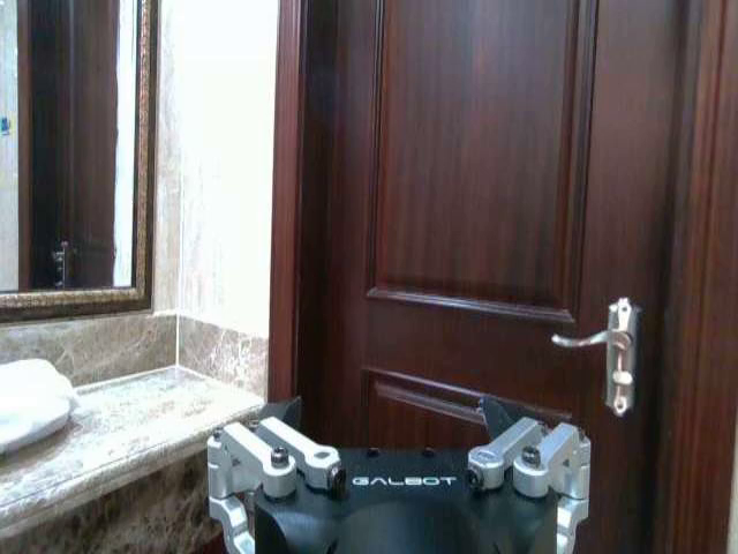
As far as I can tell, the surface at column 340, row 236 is 909 mm from the camera.
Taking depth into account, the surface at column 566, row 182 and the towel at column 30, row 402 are 929 mm apart.
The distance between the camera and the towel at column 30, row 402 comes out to 596 mm.
